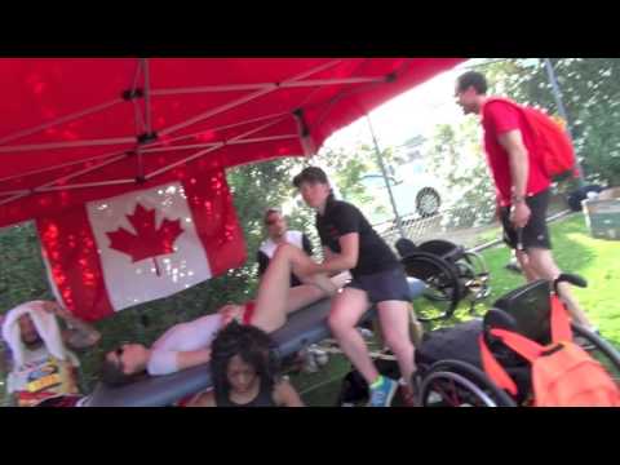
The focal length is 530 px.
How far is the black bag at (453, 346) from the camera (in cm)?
249.0
